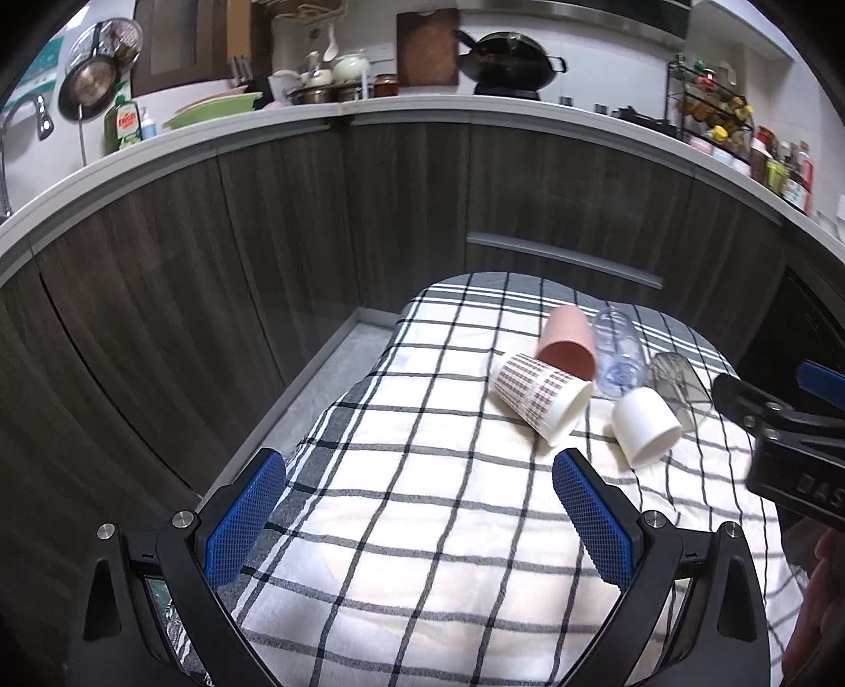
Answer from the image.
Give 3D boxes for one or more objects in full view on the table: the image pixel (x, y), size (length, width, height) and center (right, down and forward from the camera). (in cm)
white cup: [644, 427]; [6.4, 6.3, 6.2]; [22.4, 8.7, 26.8] cm
checkered paper cup: [552, 400]; [10.0, 6.5, 6.7]; [11.1, 4.8, 31.1] cm

